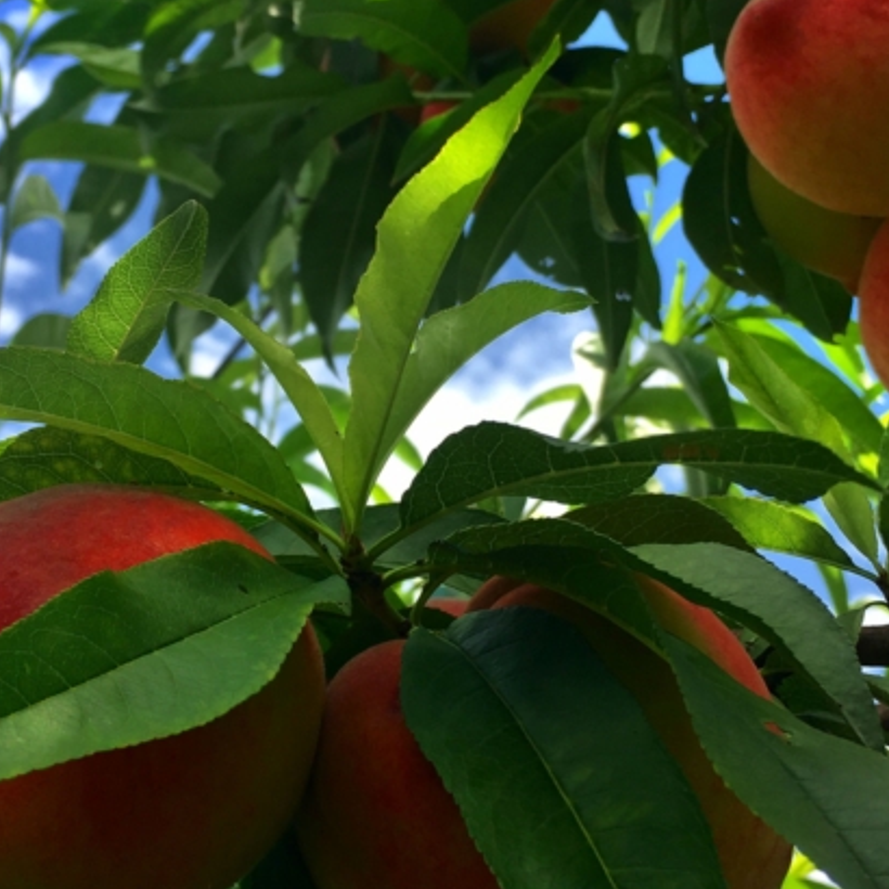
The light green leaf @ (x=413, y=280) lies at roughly 34.7 centimetres from the camera.
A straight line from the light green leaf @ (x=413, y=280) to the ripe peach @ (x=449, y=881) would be 9.3 centimetres long.
